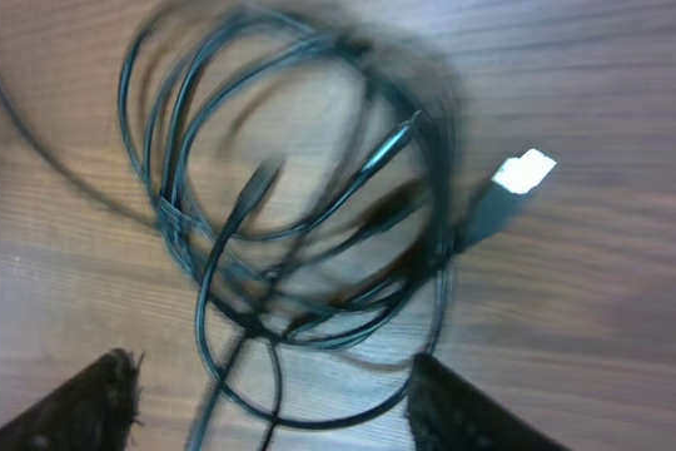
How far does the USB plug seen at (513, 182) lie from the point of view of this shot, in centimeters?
17.4 cm

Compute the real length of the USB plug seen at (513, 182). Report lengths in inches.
2.0 in

